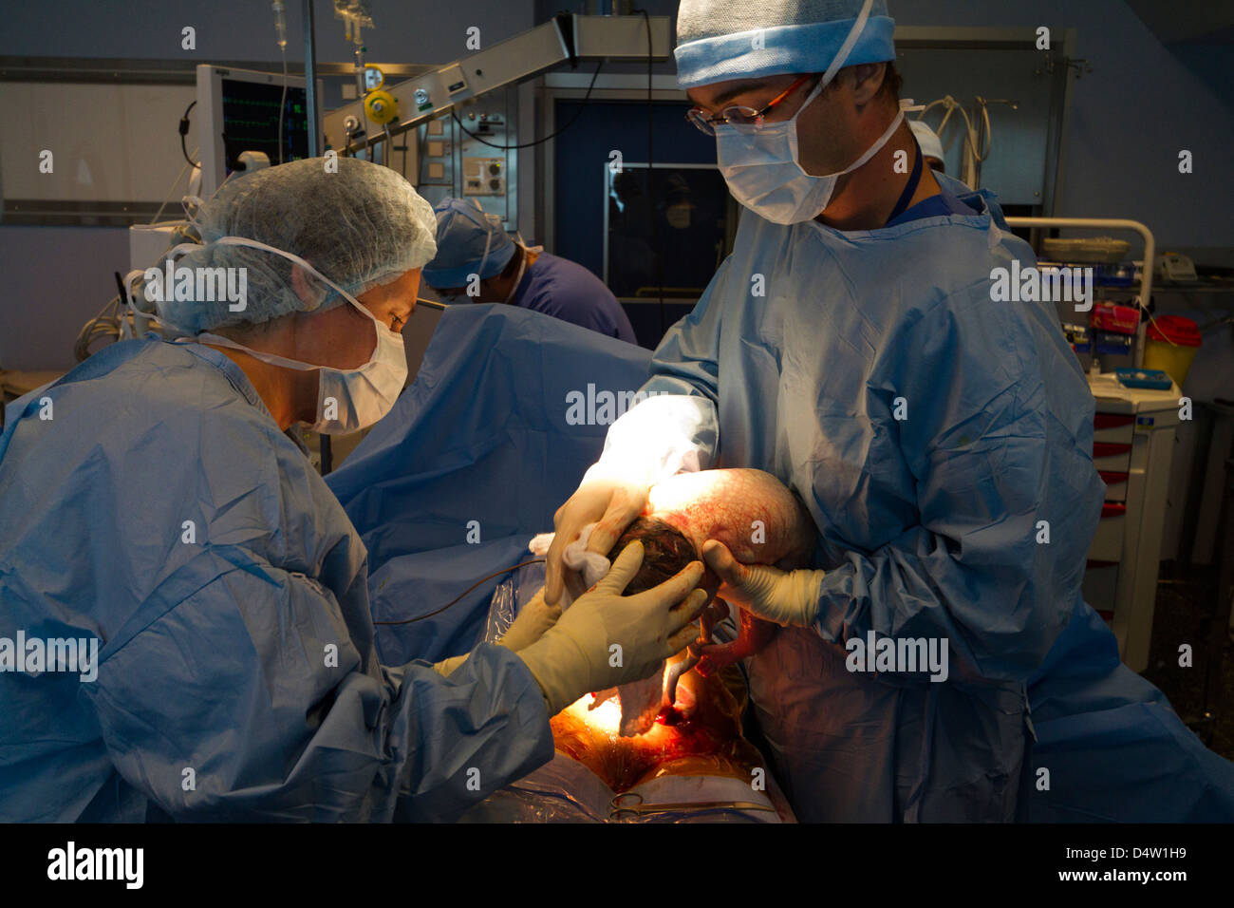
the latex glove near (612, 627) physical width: 9.3 centimetres.
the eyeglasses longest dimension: 12.2 centimetres.
